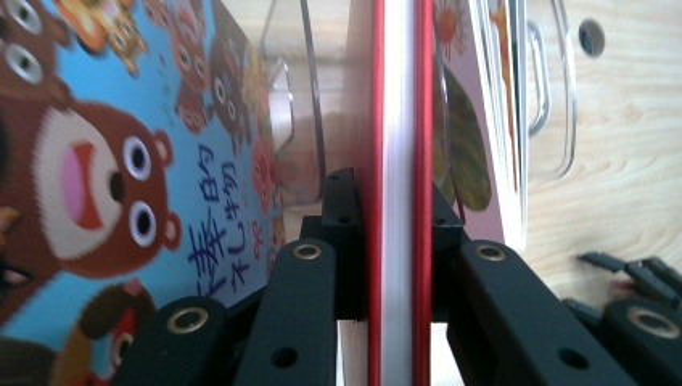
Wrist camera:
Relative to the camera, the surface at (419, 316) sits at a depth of 7.2 centimeters.
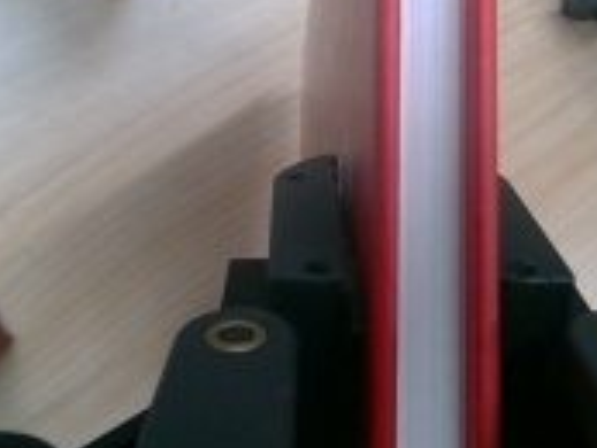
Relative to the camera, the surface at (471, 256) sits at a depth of 7.5 centimeters.
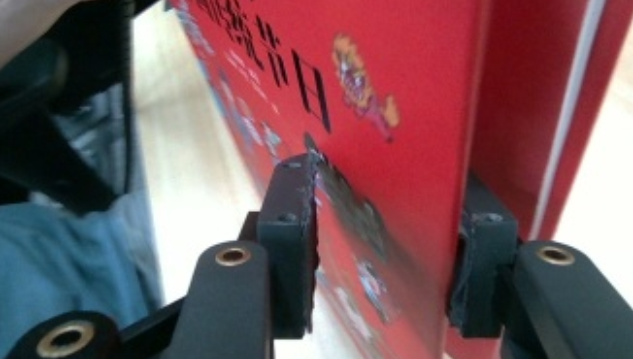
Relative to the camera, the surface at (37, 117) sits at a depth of 48.4 centimeters.
